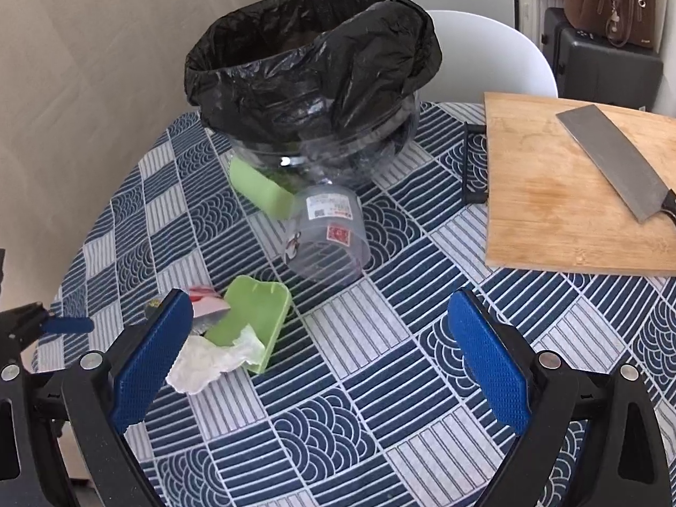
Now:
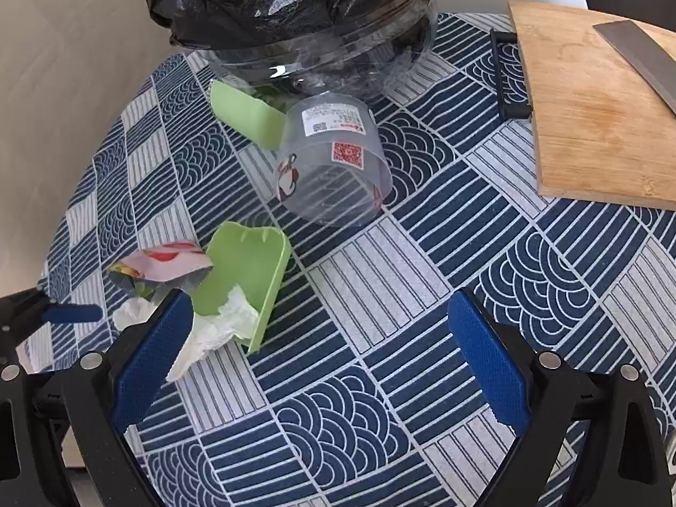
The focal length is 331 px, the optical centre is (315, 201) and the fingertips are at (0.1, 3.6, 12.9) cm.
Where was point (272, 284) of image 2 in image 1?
[277, 325]
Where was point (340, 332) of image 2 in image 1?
[326, 363]
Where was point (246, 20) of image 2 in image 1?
[268, 124]
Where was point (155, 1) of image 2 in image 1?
[195, 91]
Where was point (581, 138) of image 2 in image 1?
[525, 220]
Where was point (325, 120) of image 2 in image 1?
[324, 207]
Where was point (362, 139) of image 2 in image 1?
[350, 223]
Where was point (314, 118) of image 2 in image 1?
[315, 204]
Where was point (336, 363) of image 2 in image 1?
[322, 386]
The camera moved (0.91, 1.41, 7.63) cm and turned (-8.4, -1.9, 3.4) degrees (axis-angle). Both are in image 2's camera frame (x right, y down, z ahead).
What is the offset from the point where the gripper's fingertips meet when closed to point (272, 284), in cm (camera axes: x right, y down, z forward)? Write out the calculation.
In image 1: (277, 325)
Lens distortion: small
Corrected for the turn = (277, 325) rotated by (8.4, 1.9, -3.4) degrees = (295, 274)
Disparity in x = 295 − 272 = 23 px
Pixels from centre = 295 − 315 = -20 px
Depth = (focal length × move right − pixels from centre × move ahead) ÷ disparity = (331 × 0.91 − (-20) × 7.63) ÷ 23 = (301.21 − (-152.6)) ÷ 23 = 453.81 ÷ 23 = 19.7 cm
Right of the camera ≈ -2.6 cm
Down from the camera ≈ 5.1 cm
Offset = (right, down, depth) − fingertips = (-2.6, 5.1, 19.7) − (0.1, 3.6, 12.9) = (-2.7, 1.5, 6.8) cm
Between the fingers? no
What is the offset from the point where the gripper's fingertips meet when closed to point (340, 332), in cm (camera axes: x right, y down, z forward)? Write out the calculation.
In image 1: (326, 363)
Lens distortion: too large to triangulate
Depth ≈ 20.7 cm
Right of the camera ≈ 1.6 cm
Down from the camera ≈ 8.8 cm
Offset = (right, down, depth) − fingertips = (1.6, 8.8, 20.7) − (0.1, 3.6, 12.9) = (1.5, 5.2, 7.8) cm
Between the fingers? no
